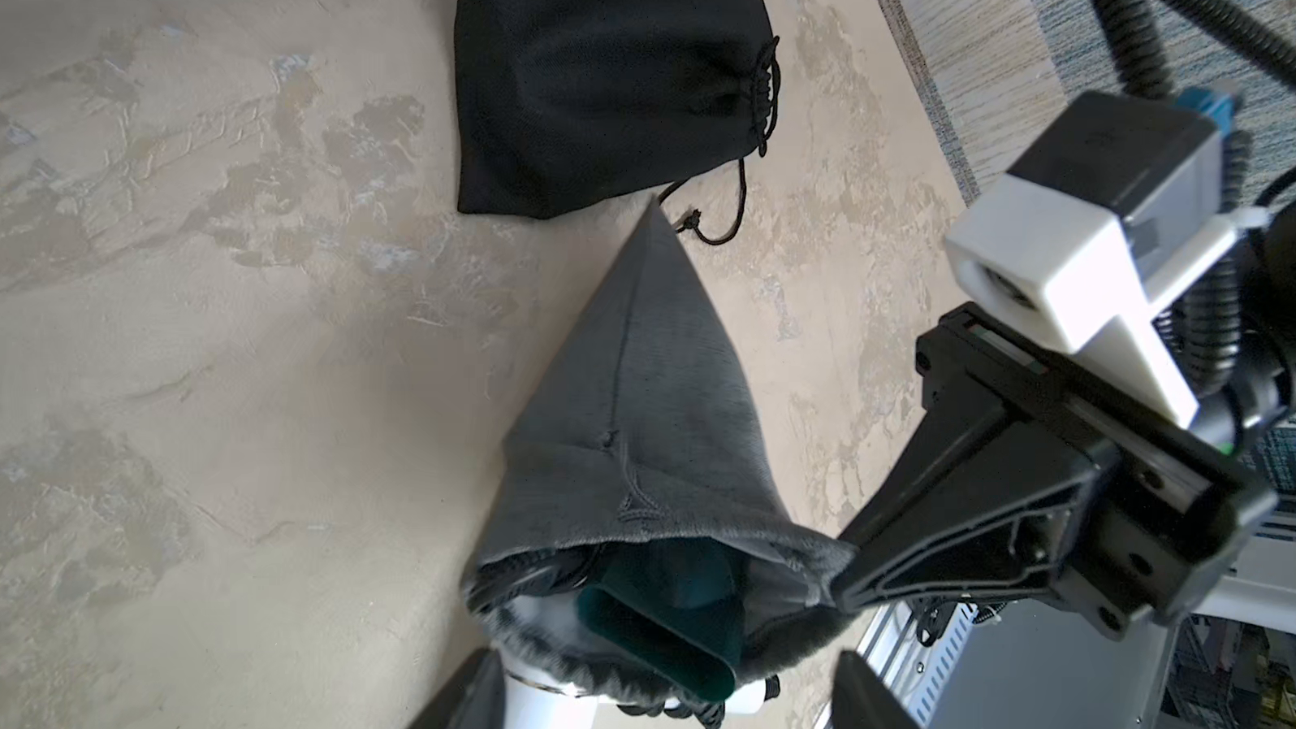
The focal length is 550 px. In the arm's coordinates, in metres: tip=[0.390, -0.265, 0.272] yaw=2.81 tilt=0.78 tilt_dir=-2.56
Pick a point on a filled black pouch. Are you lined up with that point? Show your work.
Filled black pouch: pixel (594, 65)
Spot straight below the gripper: (444, 516)
Error right in the picture ≈ 0.054 m
Error up in the picture ≈ 0.228 m
Picture right, in the arm's axes = (cos(yaw), sin(yaw)) = (cos(2.81), sin(2.81)) = (-0.946, 0.326)
Picture up, in the arm's axes = (-sin(yaw), cos(yaw)) = (-0.326, -0.946)
Move = error right × picture right + error up × picture up = 0.054 × (-0.946, 0.326) + 0.228 × (-0.326, -0.946) = (-0.125, -0.198) m
Goal = tip + move = (0.390, -0.265) + (-0.125, -0.198) = (0.265, -0.463) m
Distance to move = √((-0.125)² + (-0.198)²) = 0.234 m
Lined up (within 0.02 m)? 0.234 ≥ 0.02, so no
